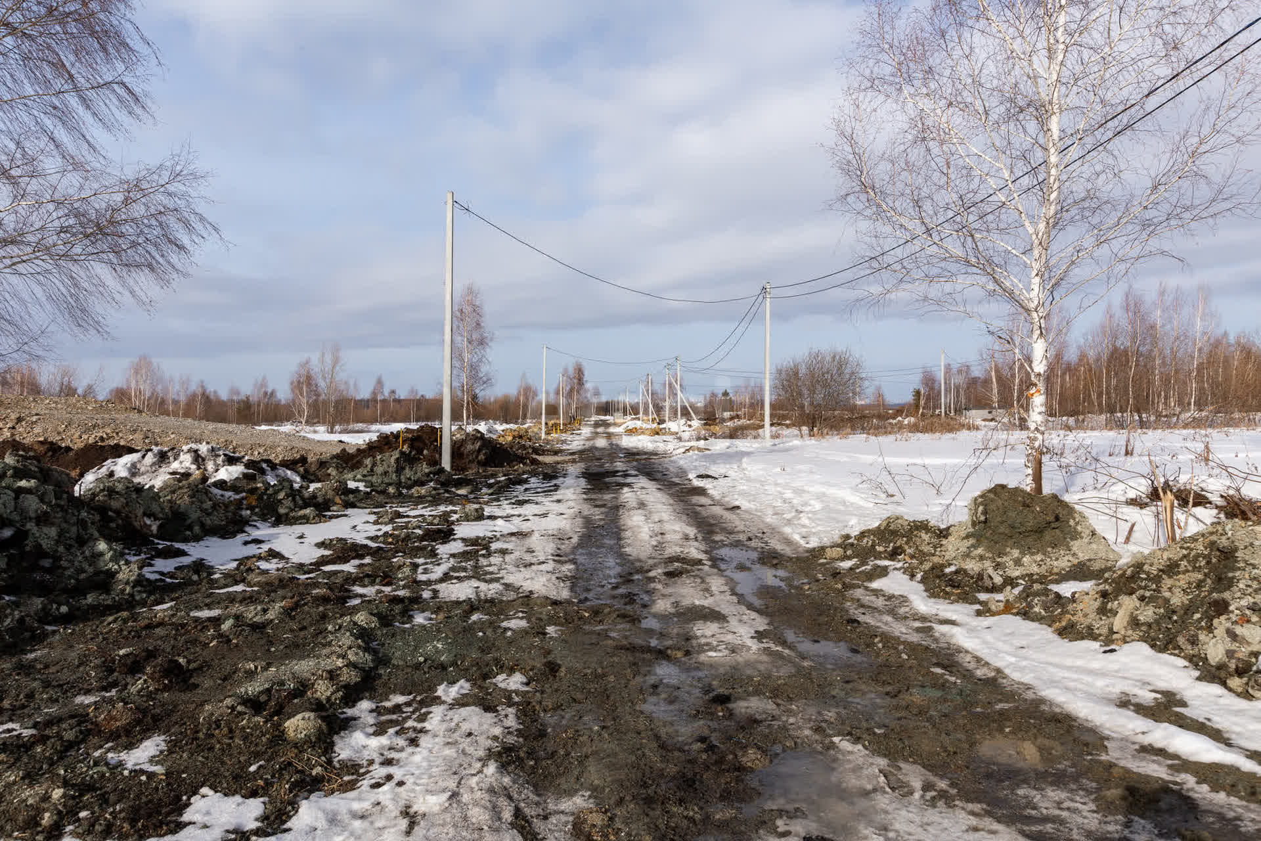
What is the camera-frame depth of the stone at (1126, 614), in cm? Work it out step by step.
Edge pixels: (1131, 595), (1115, 632)
Physical span parallel to the image plane ≈ 27.3 cm
Apparent span = sqrt((1131 - 1115)^2 + (632 - 595)^2) = 40 px
Focal length ≈ 640 px
Depth = focal length * physical span / apparent span = 640 * 27.3 / 40 = 436.8 cm
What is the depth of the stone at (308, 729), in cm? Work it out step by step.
Edge pixels: (283, 727), (327, 727)
Physical span parallel to the image plane ≈ 21.8 cm
Apparent span = 327 - 283 = 44 px
Depth = focal length * physical span / apparent span = 640 * 21.8 / 44 = 317.1 cm
